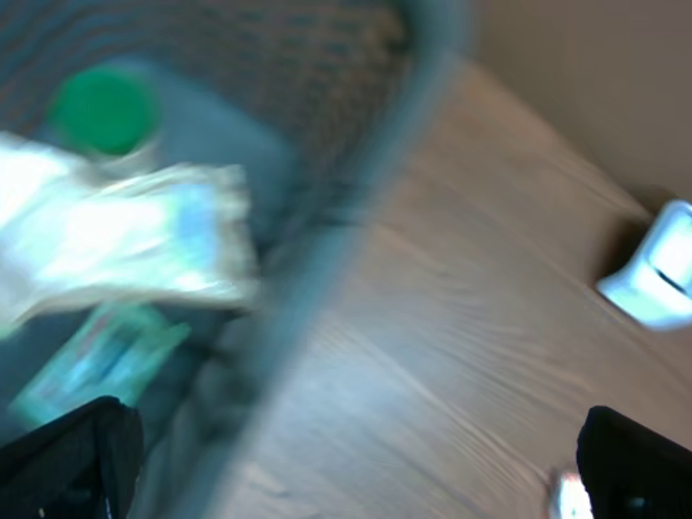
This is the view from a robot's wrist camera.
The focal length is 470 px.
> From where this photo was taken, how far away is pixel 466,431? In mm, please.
505
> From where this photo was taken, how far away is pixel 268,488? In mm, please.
448
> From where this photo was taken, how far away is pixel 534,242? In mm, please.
572
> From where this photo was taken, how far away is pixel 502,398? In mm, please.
523
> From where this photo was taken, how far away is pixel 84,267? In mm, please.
378
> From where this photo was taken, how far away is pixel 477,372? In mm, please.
521
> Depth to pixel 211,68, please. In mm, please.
453
